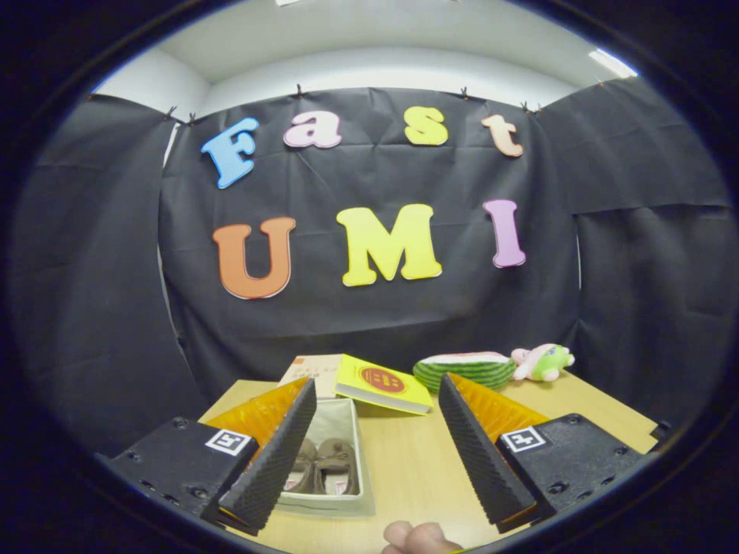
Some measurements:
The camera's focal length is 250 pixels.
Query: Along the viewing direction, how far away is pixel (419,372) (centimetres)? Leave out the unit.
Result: 67.6
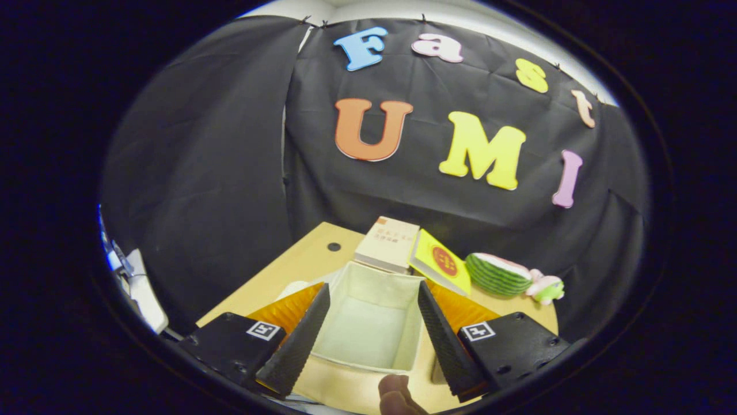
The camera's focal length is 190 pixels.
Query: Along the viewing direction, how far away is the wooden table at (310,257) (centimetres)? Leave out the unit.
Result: 65.5
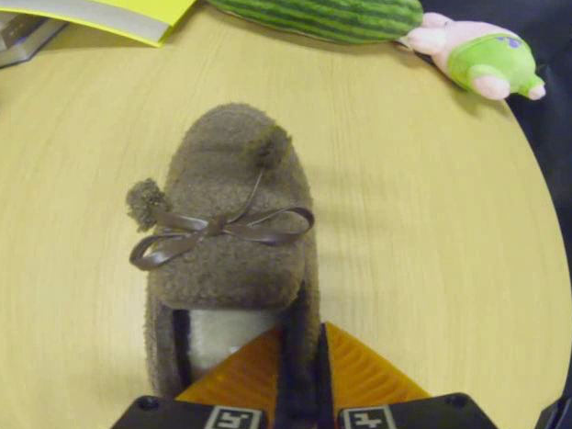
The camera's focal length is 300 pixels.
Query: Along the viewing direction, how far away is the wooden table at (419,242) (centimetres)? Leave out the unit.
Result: 21.7
